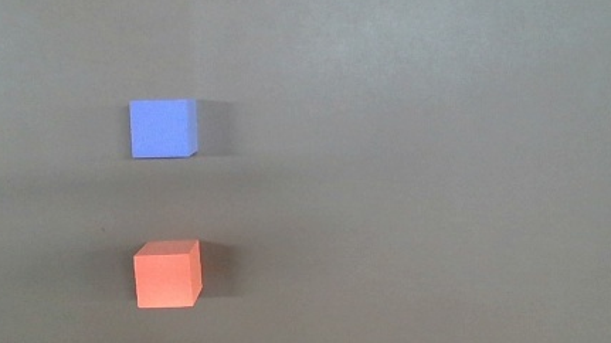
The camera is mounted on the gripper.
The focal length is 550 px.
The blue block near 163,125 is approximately 7 centimetres in width.
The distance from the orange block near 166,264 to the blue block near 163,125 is 15 centimetres.
